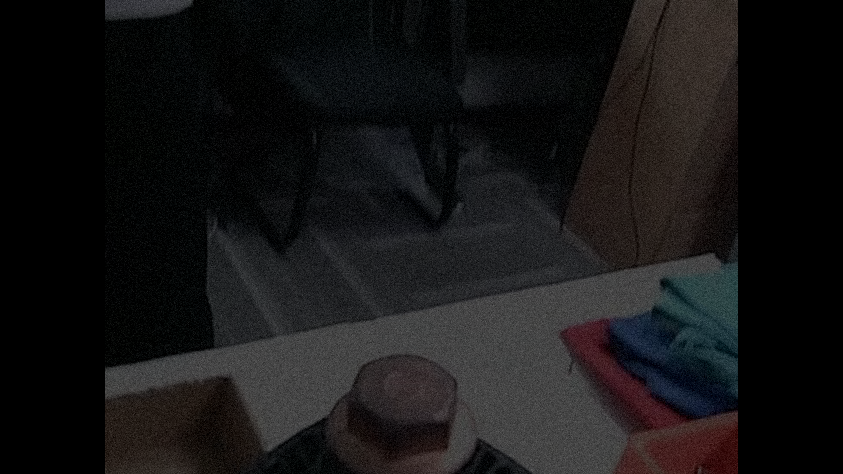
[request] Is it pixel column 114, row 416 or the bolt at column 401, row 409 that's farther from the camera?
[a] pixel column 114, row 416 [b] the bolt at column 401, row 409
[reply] a
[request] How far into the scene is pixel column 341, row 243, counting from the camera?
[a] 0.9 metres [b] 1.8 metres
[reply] b
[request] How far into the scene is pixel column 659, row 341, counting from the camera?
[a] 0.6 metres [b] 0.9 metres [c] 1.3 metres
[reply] a
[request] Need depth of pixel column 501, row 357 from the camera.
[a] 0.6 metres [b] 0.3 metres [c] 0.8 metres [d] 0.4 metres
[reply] a
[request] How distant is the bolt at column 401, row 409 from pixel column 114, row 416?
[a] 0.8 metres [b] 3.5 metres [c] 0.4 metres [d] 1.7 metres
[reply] c
